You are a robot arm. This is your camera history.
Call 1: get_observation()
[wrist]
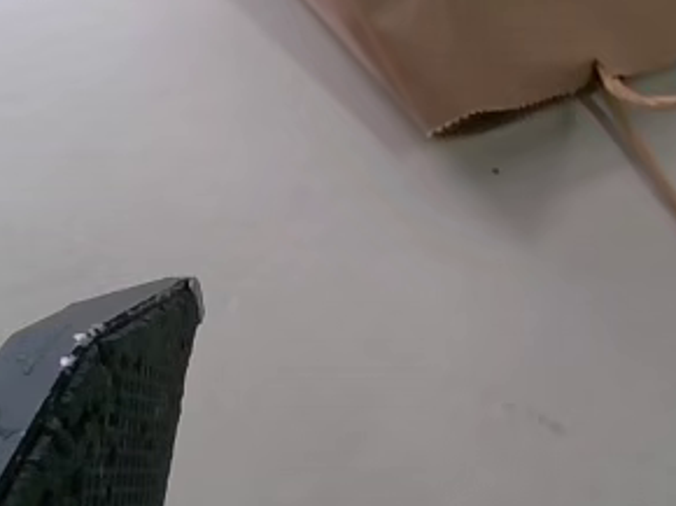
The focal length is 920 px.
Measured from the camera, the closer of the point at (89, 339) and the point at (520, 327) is the point at (89, 339).
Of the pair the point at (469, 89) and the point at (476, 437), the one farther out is the point at (469, 89).
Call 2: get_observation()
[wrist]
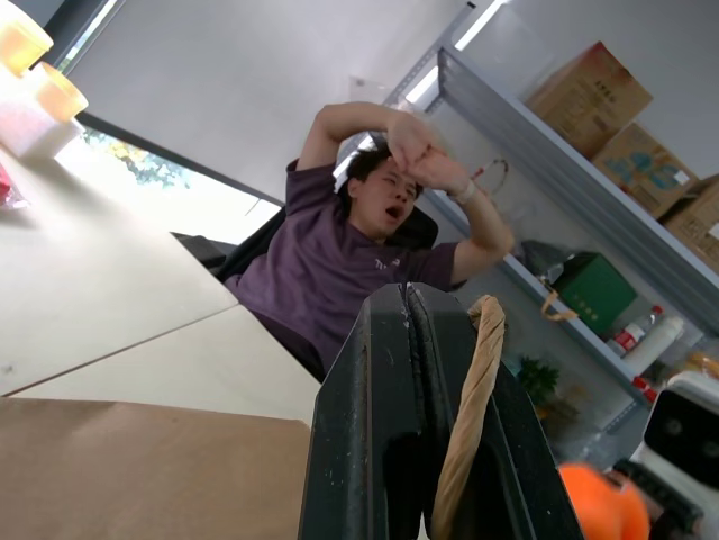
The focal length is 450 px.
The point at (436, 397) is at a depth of 6 cm.
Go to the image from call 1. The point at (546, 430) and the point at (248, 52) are 13 cm apart.
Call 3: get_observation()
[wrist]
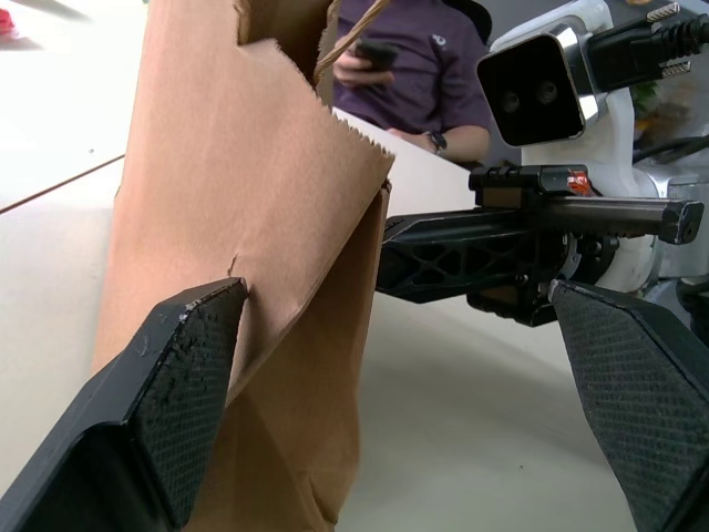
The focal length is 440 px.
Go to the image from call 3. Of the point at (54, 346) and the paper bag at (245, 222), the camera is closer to the paper bag at (245, 222).
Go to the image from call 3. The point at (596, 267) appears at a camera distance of 17 cm.
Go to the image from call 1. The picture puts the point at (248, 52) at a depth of 25 cm.
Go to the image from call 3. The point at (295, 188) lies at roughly 8 cm from the camera.
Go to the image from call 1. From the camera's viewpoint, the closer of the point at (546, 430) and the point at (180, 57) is the point at (546, 430).
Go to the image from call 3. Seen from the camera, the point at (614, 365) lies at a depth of 8 cm.
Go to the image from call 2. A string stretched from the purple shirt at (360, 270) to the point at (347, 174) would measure 22 cm.
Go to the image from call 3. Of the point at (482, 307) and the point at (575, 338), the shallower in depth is the point at (575, 338).
